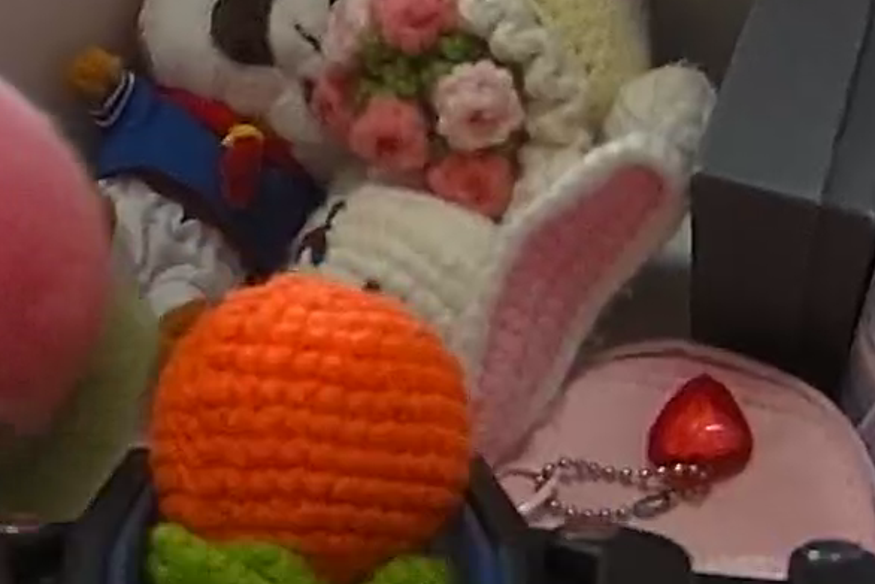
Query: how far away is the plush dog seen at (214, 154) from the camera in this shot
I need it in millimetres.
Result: Approx. 247 mm.
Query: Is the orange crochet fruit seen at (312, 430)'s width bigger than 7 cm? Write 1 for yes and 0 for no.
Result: 0
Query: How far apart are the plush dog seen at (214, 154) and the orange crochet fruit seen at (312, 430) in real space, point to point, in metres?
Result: Approx. 0.137 m.
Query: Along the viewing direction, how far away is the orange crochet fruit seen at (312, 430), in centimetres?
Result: Approx. 11.6 cm.
